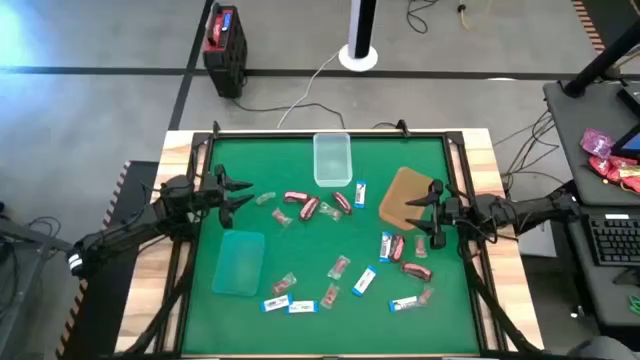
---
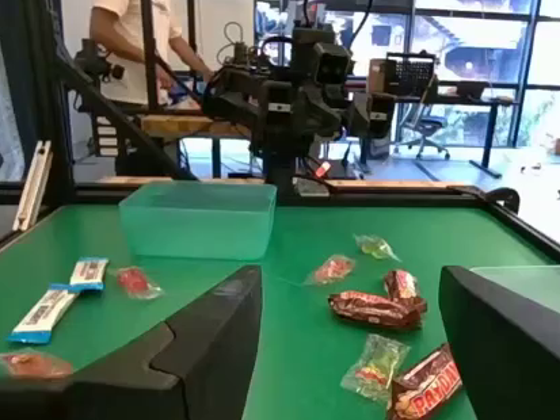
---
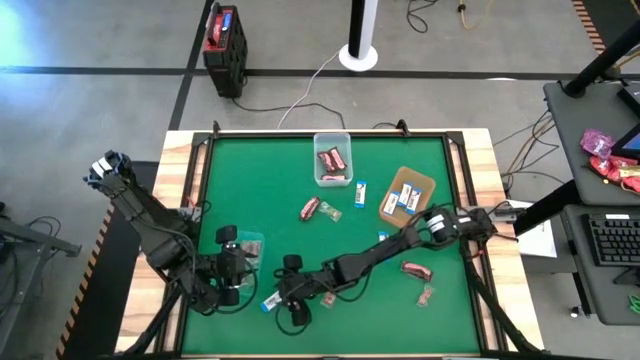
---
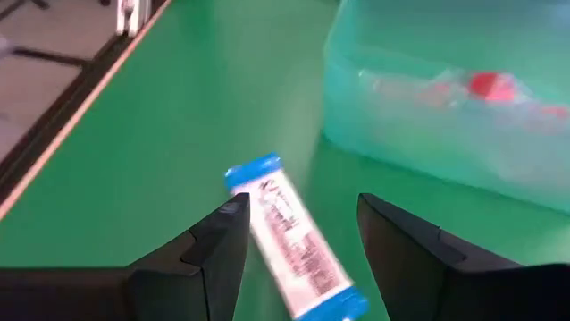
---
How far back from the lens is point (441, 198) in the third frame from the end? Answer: Around 0.77 meters.
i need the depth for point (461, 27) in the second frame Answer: That's 3.98 meters.
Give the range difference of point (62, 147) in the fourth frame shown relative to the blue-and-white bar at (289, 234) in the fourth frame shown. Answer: About 0.04 meters.
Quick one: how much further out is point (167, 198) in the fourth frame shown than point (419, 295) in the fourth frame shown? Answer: Around 0.09 meters deeper.
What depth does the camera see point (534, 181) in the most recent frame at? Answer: 0.15 meters.
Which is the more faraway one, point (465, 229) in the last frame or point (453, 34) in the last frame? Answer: That would be point (453, 34) in the last frame.
